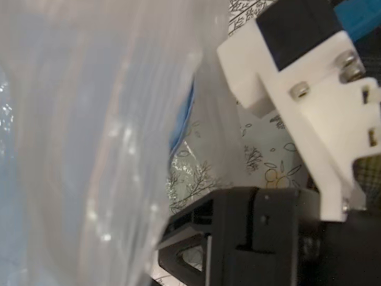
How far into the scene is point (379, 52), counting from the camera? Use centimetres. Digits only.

20.9

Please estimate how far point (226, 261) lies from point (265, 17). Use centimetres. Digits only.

8.8

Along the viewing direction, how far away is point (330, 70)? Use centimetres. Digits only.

13.7

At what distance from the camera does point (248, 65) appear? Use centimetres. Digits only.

15.0

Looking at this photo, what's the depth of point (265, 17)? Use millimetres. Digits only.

151

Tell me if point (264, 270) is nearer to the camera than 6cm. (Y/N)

N

